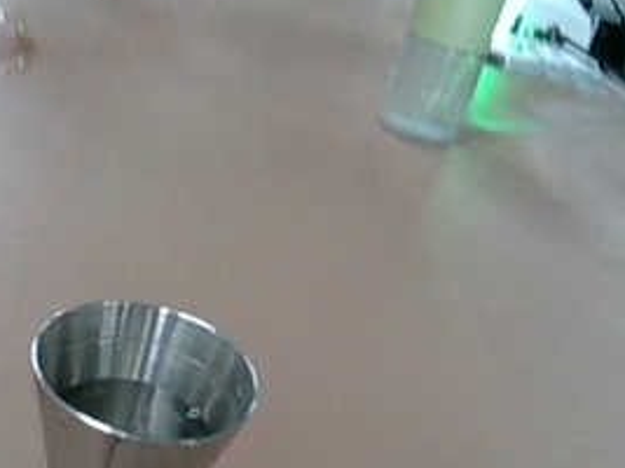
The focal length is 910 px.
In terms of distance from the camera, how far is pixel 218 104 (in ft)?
2.44

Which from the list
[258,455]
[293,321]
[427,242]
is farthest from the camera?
[427,242]

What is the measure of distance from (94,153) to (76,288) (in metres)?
0.18

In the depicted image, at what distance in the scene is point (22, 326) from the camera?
1.247 ft

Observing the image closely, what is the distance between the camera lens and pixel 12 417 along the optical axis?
32.7cm

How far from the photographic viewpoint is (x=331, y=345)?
17.56 inches

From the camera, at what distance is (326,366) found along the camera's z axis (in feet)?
1.40

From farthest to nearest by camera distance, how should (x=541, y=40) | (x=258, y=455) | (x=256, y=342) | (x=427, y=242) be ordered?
(x=541, y=40)
(x=427, y=242)
(x=256, y=342)
(x=258, y=455)

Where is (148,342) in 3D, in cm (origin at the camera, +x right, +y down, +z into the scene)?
(-3.6, 2.4, 19.8)

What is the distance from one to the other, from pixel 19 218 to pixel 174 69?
365 mm

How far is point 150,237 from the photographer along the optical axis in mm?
492

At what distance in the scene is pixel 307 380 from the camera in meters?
0.41

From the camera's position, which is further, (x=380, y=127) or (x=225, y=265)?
(x=380, y=127)

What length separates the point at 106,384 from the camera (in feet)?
0.64

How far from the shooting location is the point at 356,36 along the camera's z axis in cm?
115.3

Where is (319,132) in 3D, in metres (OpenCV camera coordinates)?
(0.004, -0.083, 0.745)

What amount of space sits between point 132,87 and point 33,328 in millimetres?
376

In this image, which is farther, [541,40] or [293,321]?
[541,40]

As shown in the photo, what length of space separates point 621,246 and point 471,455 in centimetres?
34.4

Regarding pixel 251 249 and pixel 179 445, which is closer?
pixel 179 445

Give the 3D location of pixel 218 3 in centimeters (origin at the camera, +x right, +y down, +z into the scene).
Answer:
(-11.9, -28.9, 112.2)

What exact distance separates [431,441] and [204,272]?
14.6cm

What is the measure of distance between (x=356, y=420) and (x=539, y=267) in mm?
257
